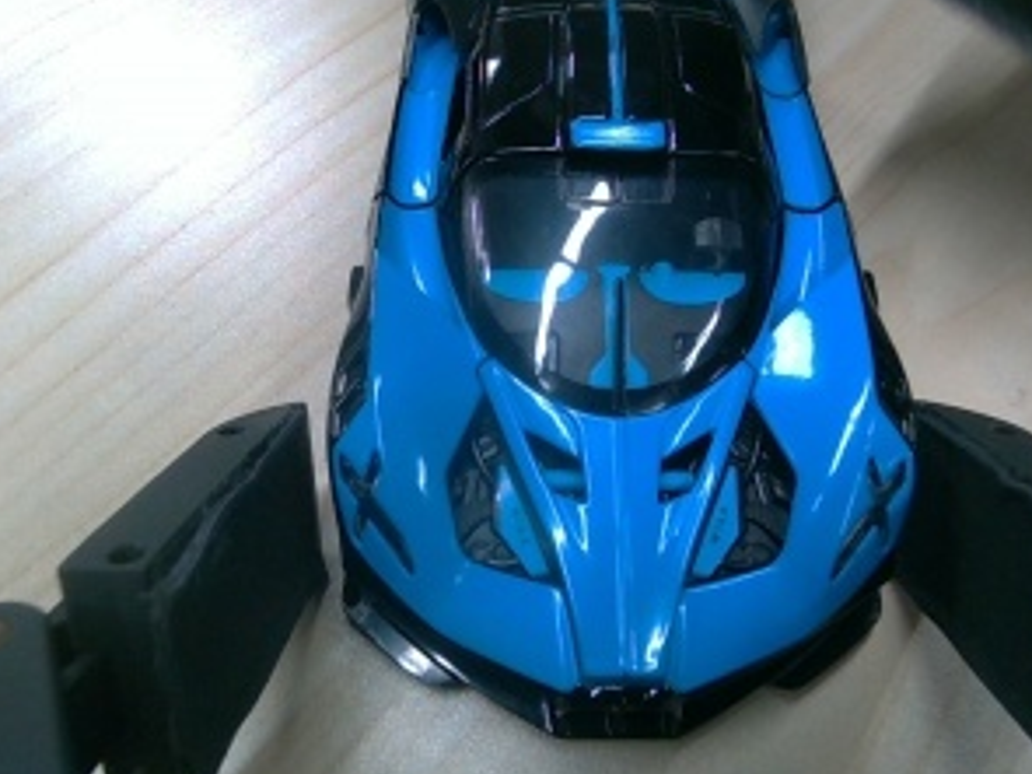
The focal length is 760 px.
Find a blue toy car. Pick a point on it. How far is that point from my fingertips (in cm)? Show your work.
Where the fingertips would meet: at (597, 450), depth ~ 11.4 cm
Blue toy car: at (620, 425), depth ~ 7.7 cm
Forward = object depth - fingertip depth = 7.7 - 11.4 = -3.7 cm
Right of the fingertips ~ -0.1 cm
Down from the fingertips ~ -0.5 cm
Total distance = sqrt(forward**2 + right**2 + down**2) = sqrt((-3.7)**2 + (-0.1)**2 + (-0.5)**2) = 3.7 cm
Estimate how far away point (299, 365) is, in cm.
11.9
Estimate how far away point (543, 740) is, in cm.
9.4
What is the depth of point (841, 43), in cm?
15.8
